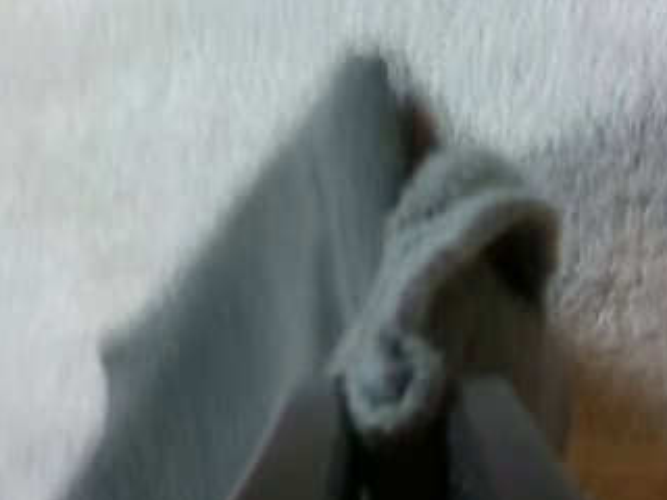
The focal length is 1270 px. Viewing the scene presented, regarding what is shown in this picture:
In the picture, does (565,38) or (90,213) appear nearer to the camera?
(565,38)

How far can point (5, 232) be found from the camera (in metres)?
0.467

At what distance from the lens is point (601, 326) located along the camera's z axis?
0.948ft

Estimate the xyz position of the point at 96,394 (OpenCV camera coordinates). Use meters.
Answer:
(-0.078, 0.048, 0.422)

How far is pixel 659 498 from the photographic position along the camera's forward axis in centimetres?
27.8

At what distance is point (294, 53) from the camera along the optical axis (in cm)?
36.1

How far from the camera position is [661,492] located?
0.277m

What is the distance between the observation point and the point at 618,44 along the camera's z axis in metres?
0.286

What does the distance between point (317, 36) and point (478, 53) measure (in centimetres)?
5.8

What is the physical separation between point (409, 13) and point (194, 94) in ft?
0.296

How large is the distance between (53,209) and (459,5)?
0.616 feet

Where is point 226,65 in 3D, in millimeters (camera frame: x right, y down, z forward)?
(-33, -56, 383)

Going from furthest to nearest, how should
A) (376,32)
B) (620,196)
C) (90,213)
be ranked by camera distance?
(90,213), (376,32), (620,196)

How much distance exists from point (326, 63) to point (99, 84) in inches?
4.30

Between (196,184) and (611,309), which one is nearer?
(611,309)

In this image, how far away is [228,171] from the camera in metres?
0.381

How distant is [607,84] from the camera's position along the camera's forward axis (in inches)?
11.35

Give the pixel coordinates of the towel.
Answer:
[407,330]
